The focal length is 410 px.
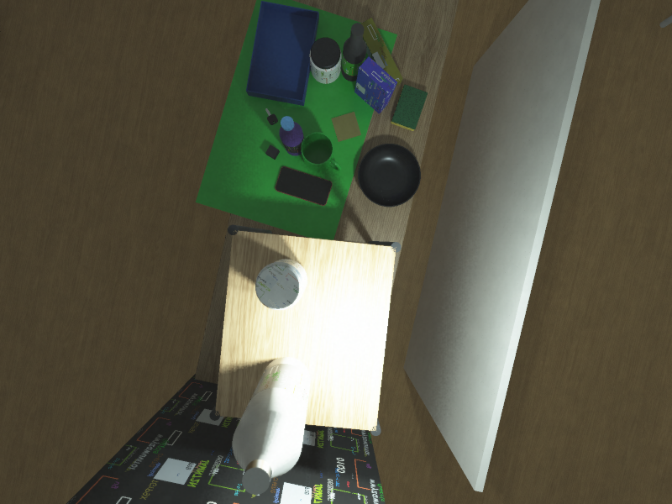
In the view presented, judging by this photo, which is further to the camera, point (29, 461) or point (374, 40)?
point (29, 461)

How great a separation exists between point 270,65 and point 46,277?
1466 mm

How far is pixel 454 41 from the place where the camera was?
1.85 metres

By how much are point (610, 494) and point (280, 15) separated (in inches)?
96.38

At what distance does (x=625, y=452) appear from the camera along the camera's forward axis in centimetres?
192.0

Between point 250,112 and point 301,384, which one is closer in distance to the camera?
point 301,384

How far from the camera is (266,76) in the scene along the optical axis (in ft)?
3.82

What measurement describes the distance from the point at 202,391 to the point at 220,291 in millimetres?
276

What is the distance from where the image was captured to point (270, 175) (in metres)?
1.18

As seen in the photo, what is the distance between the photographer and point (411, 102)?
115.4 centimetres

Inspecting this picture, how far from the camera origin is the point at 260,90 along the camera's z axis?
116.5 cm

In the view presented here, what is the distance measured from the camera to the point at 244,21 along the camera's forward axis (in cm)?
182.7

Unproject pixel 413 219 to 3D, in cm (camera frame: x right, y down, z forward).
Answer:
(35.6, -14.8, 186.8)

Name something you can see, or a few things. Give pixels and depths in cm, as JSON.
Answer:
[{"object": "jar", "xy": [325, 60], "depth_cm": 106.0}, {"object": "tray", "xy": [282, 53], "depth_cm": 116.3}, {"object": "mug", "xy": [318, 152], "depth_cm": 117.2}, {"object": "bottle", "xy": [272, 424], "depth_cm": 49.8}]

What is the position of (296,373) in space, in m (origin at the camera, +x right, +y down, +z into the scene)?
(-0.065, 0.202, 0.679)

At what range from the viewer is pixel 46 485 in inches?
73.92

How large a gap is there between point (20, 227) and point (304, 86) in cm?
153.5

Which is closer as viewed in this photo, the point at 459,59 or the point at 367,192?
the point at 367,192
